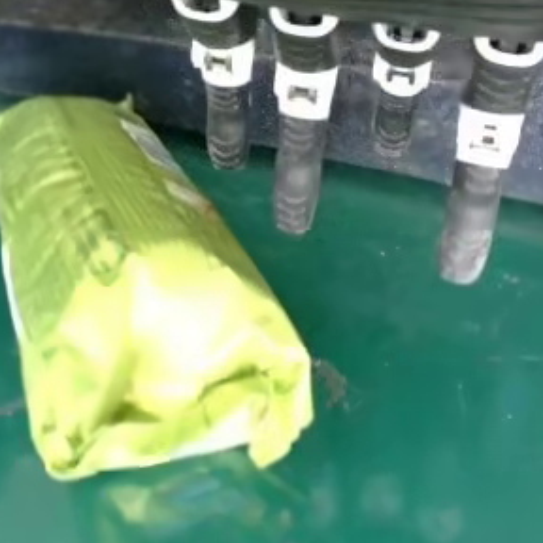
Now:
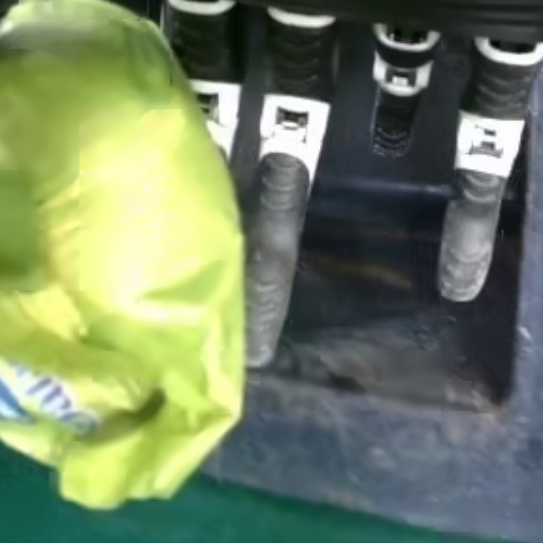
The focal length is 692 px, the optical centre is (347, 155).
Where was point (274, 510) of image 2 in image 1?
[330, 177]
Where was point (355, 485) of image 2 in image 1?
[400, 151]
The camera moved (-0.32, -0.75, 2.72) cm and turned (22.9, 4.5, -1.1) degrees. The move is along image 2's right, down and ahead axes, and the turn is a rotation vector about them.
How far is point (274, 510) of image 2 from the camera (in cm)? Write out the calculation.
Match in image 1: (330, 177)
Lens distortion: too large to triangulate
Depth: about 19.9 cm
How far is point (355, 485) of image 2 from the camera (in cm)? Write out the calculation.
Match in image 1: (400, 151)
Lens distortion: too large to triangulate
Depth: about 19.4 cm
